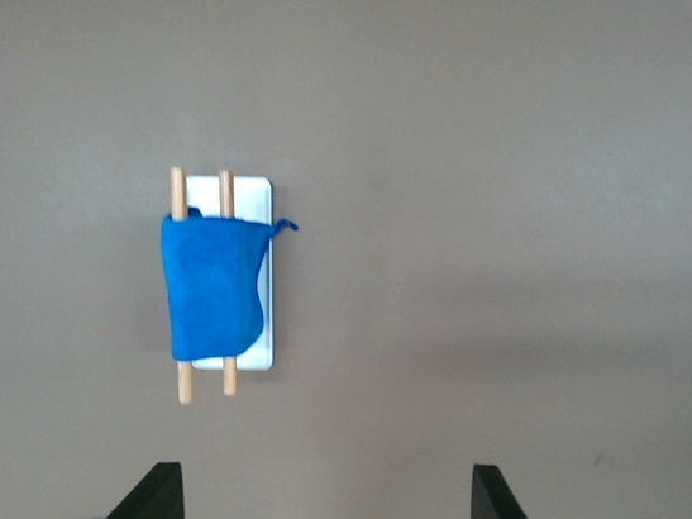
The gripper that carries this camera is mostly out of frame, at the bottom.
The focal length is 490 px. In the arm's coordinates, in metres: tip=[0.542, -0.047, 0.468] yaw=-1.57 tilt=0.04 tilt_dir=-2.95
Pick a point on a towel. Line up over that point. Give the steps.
Towel: at (211, 286)
Spot straight below the gripper: (348, 312)
Offset right in the image ≈ -0.137 m
Offset up in the image ≈ 0.045 m
Image right, in the arm's axes = (cos(yaw), sin(yaw)) = (cos(-1.57), sin(-1.57)) = (0.001, -1.000)
Image up, in the arm's axes = (-sin(yaw), cos(yaw)) = (1.000, 0.001)
Move = offset right * image right + offset up * image up = -0.137 * (0.001, -1.000) + 0.045 * (1.000, 0.001) = (0.045, 0.137) m
Goal = tip + move = (0.542, -0.047) + (0.045, 0.137) = (0.587, 0.090) m
Length of the move = sqrt(0.045^2 + 0.137^2) = 0.144 m
Already lined up (within 0.02 m)? 0.144 >= 0.02, so no
